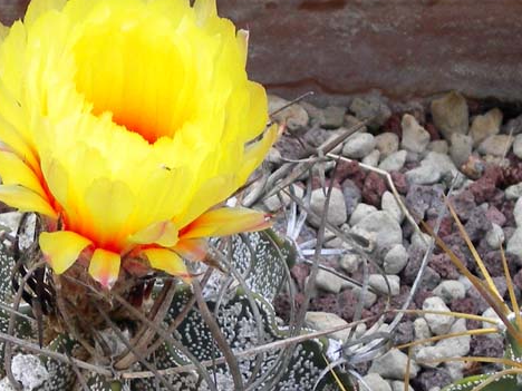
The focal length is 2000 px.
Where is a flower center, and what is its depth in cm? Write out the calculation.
Position in the image: (135, 79)
Edge pixels: (79, 39), (189, 118)
Apparent size = √((189 - 79)² + (118 - 39)²) = 135 px
Real size ≈ 2.6 cm
Distance = focal length · real size / apparent size = 2000 · 2.6 / 135 = 38.5 cm
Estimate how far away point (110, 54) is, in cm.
38.6
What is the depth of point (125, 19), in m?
0.39
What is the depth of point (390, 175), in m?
0.63
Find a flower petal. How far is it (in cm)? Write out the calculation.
Position in the image: (226, 223)
Edge pixels: (182, 232), (270, 216)
Apparent size = √((270 - 182)² + (232 - 216)²) = 89 px
Real size ≈ 1.7 cm
Distance = focal length · real size / apparent size = 2000 · 1.7 / 89 = 38.2 cm
